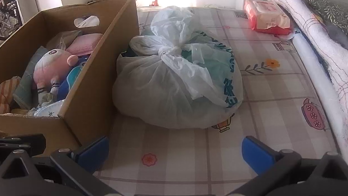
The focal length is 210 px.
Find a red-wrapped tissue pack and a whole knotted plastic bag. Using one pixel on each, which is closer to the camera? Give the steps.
Red-wrapped tissue pack: pixel (266, 16), depth ≈ 53.2 cm
Whole knotted plastic bag: pixel (177, 75), depth ≈ 30.0 cm
Comparison: 30.0 < 53.2
Answer: whole knotted plastic bag
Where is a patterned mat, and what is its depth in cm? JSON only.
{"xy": [269, 91], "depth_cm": 38.8}
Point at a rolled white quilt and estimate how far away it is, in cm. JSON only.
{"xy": [339, 75], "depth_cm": 32.5}
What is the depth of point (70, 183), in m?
0.065
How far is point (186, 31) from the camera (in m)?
0.341
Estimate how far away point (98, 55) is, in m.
0.300
